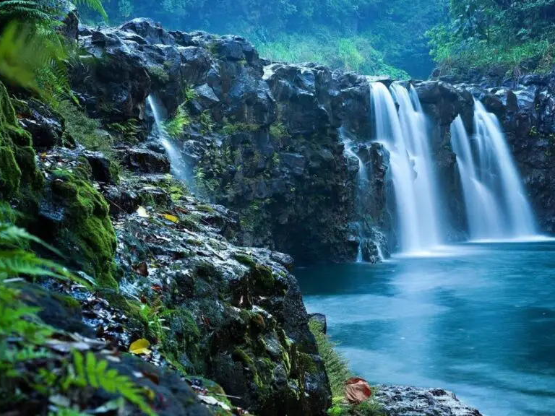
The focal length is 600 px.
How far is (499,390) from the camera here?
27.1ft

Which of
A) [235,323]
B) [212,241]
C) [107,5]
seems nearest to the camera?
[235,323]

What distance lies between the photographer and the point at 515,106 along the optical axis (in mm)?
25101

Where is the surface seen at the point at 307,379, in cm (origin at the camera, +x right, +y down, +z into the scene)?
(23, 130, 454)

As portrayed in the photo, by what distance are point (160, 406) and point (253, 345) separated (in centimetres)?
246

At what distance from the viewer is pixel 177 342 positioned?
324 centimetres

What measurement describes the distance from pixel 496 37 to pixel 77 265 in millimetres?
29330

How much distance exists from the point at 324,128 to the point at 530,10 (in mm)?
15465

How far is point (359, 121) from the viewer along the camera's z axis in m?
22.5

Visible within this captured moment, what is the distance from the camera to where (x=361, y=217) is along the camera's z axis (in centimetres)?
2077

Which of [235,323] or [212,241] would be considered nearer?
[235,323]

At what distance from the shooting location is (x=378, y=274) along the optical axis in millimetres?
17443

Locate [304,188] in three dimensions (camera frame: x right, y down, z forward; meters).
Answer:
(0.87, -0.61, 19.15)

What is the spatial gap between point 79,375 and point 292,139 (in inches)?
719

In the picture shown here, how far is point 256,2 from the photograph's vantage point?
152 ft

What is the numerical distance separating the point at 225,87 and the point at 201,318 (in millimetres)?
14322

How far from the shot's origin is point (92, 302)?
2610mm

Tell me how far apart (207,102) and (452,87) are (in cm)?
1197

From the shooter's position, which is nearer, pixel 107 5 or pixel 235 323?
pixel 235 323

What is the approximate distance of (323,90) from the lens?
67.8 ft

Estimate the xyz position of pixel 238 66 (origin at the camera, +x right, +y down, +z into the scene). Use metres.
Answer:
(-1.14, -4.12, 17.47)

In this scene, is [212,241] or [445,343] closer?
[212,241]

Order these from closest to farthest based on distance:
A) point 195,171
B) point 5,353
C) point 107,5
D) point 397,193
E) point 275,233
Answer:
point 5,353 → point 195,171 → point 275,233 → point 397,193 → point 107,5
